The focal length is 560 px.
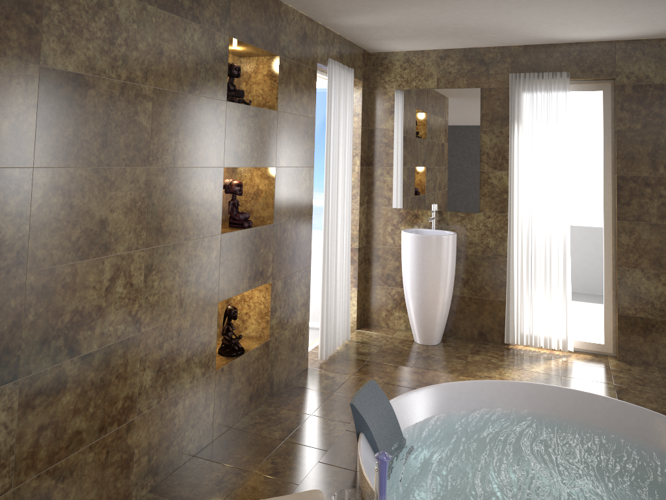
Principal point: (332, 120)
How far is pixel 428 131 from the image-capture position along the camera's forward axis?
5.02 m

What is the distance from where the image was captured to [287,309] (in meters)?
3.72

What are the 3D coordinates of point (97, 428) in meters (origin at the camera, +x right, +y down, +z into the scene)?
(-0.93, 1.21, 2.22)

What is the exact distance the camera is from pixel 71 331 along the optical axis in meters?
2.10

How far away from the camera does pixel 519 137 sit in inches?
186

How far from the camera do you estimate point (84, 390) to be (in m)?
2.16

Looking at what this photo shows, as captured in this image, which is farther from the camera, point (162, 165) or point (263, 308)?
point (263, 308)

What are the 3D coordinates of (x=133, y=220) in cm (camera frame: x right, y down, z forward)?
(-85, 43, 240)

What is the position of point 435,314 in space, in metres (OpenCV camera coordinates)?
(0.82, 1.56, 4.52)

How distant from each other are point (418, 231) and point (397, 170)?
0.57 meters

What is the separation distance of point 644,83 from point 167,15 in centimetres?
368

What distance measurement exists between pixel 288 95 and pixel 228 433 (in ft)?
6.56

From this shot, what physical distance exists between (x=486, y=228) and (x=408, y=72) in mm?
1535

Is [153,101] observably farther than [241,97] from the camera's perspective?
No

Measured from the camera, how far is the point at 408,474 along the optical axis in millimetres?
2522

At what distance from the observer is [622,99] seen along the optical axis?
445 centimetres

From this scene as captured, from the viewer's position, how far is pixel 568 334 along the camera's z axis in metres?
4.47

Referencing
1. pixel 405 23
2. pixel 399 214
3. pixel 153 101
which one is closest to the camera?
pixel 153 101

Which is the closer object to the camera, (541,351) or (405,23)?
(405,23)

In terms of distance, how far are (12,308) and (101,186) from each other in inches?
21.0

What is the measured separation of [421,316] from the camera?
4.54m

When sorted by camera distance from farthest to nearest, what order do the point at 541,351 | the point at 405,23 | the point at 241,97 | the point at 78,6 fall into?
the point at 541,351, the point at 405,23, the point at 241,97, the point at 78,6

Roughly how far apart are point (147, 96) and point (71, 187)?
1.79ft
